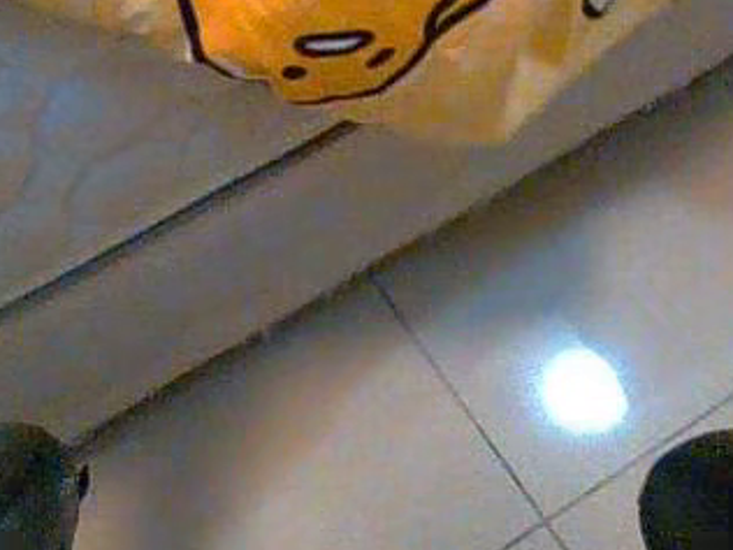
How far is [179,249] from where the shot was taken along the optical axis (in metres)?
0.561

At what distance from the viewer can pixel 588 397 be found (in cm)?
78.7

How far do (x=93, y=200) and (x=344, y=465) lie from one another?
35.3 centimetres

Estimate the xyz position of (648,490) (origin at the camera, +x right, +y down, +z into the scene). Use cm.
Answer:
(3.2, 2.5, 10.7)

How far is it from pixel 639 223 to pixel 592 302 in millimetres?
90

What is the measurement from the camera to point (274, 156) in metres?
0.538

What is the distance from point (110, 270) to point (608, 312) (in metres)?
0.455

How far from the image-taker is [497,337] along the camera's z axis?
31.53 inches

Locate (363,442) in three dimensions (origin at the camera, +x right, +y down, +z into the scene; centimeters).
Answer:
(-0.3, 13.6, 75.5)

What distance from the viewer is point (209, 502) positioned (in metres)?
0.724

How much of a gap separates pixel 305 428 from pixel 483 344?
0.167 m

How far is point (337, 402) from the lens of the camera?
2.510ft

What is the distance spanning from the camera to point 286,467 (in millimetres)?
741

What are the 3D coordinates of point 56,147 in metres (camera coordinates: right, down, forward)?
(-0.139, -0.057, 0.424)

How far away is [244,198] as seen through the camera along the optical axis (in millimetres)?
558

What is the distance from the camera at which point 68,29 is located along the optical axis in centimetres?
37.2
